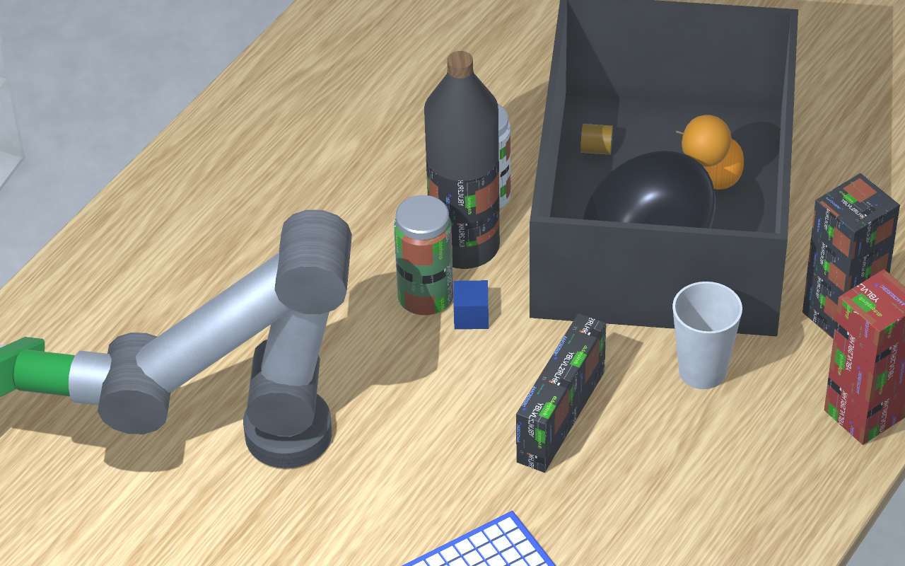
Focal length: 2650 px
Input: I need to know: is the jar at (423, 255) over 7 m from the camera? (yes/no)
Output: no
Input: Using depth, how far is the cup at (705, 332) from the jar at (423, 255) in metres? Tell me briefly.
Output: The distance separating the cup at (705, 332) and the jar at (423, 255) is roughly 0.35 m.
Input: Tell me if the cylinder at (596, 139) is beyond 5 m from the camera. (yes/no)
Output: no
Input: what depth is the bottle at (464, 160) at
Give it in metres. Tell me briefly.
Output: The distance from the camera to the bottle at (464, 160) is 3.14 m.
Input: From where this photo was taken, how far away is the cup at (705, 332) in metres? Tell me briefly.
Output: From the lens, the cup at (705, 332) is about 3.05 m away.
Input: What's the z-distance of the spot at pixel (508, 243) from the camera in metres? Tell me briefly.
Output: Relative to the camera, the spot at pixel (508, 243) sits at a depth of 3.30 m.
